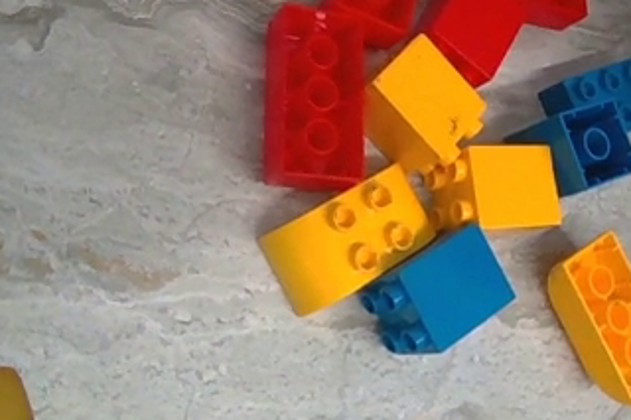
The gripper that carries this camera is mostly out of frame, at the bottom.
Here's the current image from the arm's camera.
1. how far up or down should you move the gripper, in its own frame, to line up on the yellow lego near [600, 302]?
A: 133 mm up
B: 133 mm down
B
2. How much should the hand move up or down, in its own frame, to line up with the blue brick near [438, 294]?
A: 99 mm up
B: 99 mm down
B
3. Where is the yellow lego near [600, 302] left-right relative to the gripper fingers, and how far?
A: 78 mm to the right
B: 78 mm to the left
A
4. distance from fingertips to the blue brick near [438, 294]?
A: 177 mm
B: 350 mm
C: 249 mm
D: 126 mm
A
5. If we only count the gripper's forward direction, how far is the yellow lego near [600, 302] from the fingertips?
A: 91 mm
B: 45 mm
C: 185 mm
C
